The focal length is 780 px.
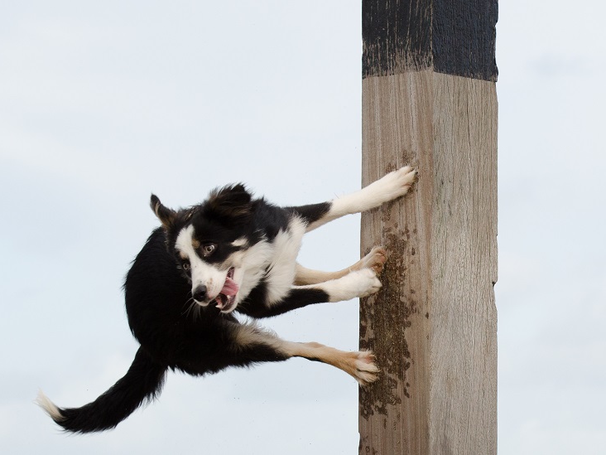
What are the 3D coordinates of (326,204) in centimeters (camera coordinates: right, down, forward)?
(14, -14, 467)

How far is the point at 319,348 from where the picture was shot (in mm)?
4398

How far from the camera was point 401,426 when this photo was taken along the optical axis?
4.02m

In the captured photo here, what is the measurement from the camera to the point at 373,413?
4.21 metres

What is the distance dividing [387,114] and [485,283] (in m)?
1.04

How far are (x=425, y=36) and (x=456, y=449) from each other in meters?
2.11

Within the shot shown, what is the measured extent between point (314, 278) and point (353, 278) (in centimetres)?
99

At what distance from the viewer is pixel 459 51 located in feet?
13.4

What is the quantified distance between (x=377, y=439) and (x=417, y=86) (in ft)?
6.15

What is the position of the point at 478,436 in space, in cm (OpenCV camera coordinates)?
(91, 109, 408)

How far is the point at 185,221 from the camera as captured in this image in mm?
4350

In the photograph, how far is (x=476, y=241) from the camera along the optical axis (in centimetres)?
412

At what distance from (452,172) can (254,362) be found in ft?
5.14

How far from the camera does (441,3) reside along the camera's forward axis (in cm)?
403

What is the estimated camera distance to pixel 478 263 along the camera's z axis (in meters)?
4.12

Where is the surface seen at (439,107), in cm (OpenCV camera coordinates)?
(69, -61, 397)

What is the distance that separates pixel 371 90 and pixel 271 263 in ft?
3.67

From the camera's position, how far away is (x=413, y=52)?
160 inches
